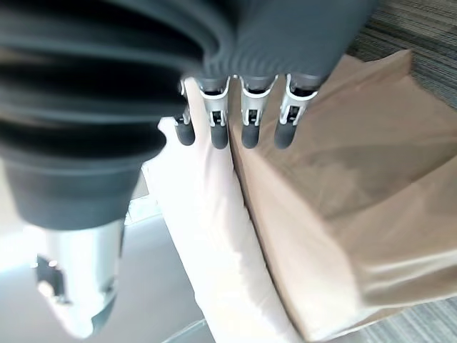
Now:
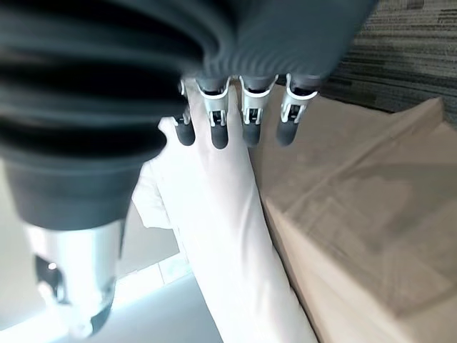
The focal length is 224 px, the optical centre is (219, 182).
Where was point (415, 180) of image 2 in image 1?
[367, 120]
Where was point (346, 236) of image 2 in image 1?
[297, 160]
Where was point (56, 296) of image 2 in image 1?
on the gripper
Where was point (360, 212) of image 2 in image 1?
[314, 142]
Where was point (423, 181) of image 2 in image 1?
[373, 122]
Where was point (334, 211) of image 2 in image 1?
hidden
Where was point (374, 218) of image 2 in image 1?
[324, 147]
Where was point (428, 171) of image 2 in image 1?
[380, 113]
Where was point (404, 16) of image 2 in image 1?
out of view
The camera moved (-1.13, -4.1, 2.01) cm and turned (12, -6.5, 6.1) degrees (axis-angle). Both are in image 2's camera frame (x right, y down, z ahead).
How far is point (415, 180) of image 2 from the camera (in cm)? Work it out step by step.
In image 1: (367, 120)
Lens distortion: small
Without the rotation = (367, 120) rotated by (-12, 6.5, -6.1) degrees = (393, 148)
Disparity in y = 148 - 180 = -32 px
Pixels from centre = 148 - 182 = -34 px
Depth = (focal length * move down - pixels from centre * move ahead) / disparity = (224 * (-4.1) - (-34) * 2.01) / (-32) = (-918.4 - (-68.34)) / (-32) = -850.06 / (-32) = 26.6 cm
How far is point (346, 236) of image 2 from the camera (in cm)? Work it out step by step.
In image 1: (297, 160)
Lens distortion: small
Without the rotation = (297, 160) rotated by (-12, 6.5, -6.1) degrees = (326, 197)
Disparity in y = 197 - 236 = -39 px
Pixels from centre = 197 - 182 = 15 px
Depth = (focal length * move down - pixels from centre * move ahead) / disparity = (224 * (-4.1) - 15 * 2.01) / (-39) = (-918.4 - 30.15) / (-39) = -948.55 / (-39) = 24.3 cm
